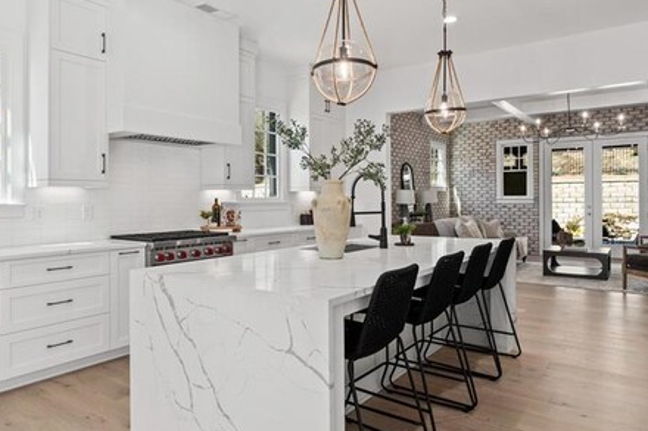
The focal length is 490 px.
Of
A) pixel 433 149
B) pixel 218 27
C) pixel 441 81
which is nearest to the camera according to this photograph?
pixel 218 27

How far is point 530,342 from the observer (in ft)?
13.7

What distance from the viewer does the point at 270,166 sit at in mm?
6207

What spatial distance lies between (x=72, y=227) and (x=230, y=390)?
2.69m

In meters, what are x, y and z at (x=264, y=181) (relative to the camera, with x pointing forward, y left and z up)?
(6.08, 0.75, 0.43)

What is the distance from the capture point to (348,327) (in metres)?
2.24

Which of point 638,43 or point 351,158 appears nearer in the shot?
point 351,158

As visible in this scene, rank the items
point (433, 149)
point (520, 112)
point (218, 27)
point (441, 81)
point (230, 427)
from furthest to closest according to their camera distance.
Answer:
1. point (433, 149)
2. point (520, 112)
3. point (441, 81)
4. point (218, 27)
5. point (230, 427)

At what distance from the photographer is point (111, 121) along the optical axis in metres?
3.95

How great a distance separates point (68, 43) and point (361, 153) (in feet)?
8.24

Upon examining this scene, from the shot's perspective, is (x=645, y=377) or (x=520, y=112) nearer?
(x=645, y=377)

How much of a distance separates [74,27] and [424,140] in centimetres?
685

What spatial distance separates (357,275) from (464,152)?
8949 millimetres

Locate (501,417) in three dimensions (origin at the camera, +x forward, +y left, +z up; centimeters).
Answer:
(280, -99, -112)

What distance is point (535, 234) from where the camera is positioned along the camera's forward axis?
9765 millimetres

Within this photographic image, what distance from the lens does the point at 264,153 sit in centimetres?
610

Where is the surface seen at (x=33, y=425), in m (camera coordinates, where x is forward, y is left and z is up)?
(2.69, 1.59, -1.15)

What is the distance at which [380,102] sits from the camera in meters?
6.84

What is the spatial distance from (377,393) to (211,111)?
300 centimetres

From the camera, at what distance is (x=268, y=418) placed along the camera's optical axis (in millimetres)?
1908

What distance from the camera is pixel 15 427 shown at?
8.77ft

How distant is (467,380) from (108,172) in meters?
3.19
